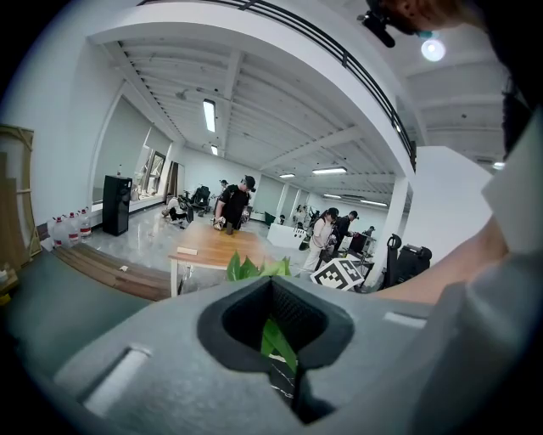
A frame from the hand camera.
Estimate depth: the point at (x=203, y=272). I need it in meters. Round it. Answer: Its depth is about 1.85 m.
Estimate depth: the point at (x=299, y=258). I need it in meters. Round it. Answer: Its depth is about 3.64 m.
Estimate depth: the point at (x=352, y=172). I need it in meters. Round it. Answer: Its depth is about 3.42 m.
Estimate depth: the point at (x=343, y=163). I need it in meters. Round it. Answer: Its depth is about 3.10 m.
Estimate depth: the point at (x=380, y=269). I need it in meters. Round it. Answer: Its depth is about 2.03 m.
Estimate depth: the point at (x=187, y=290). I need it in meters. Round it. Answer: Its depth is about 1.38 m.
